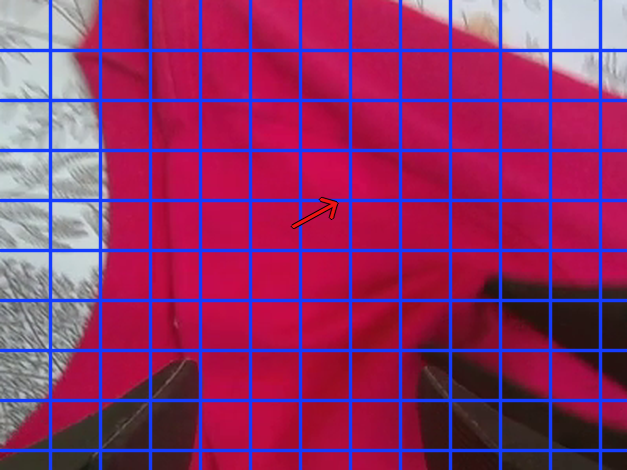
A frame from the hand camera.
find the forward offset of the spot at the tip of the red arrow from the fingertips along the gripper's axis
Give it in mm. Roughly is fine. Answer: 103
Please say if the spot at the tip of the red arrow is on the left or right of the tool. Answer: right
